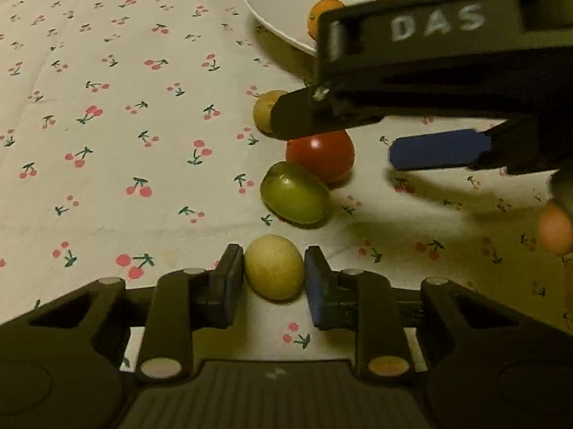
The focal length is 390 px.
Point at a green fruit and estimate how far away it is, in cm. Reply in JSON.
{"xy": [295, 200], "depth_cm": 18.2}
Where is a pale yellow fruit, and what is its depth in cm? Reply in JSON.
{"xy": [275, 267], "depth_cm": 14.9}
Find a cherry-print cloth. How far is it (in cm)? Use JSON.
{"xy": [72, 126], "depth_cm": 21.4}
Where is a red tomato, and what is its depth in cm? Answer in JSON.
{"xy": [321, 155], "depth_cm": 19.9}
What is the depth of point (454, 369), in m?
0.056
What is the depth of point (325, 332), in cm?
15.8
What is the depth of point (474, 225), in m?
0.211
